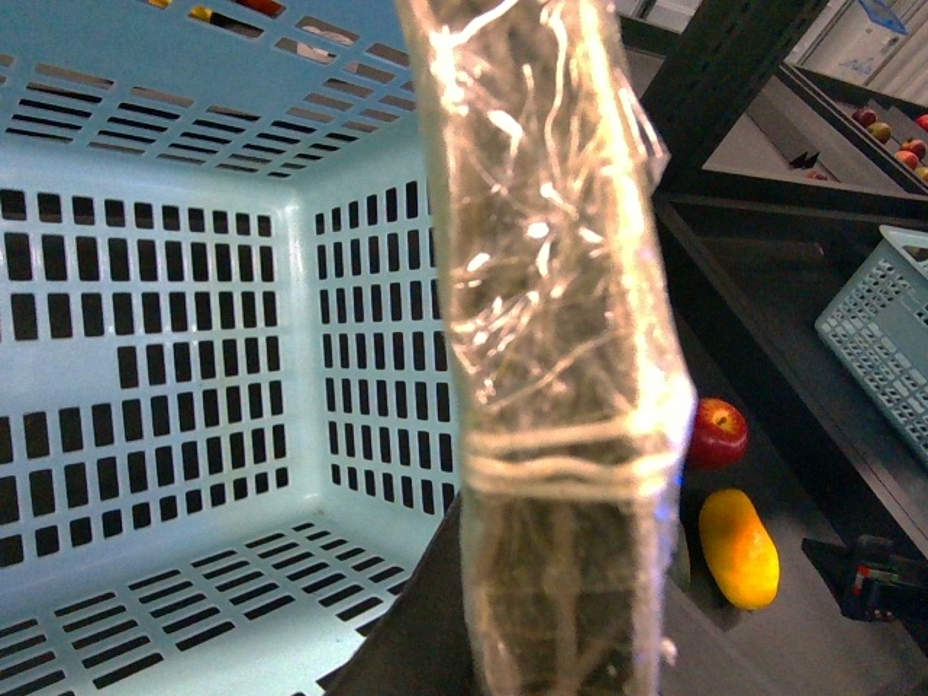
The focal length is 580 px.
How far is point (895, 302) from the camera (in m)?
0.92
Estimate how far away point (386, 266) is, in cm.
29.6
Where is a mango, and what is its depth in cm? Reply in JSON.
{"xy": [740, 550], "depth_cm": 58.1}
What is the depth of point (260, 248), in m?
0.33
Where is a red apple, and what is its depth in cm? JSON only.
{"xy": [719, 427], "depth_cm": 65.5}
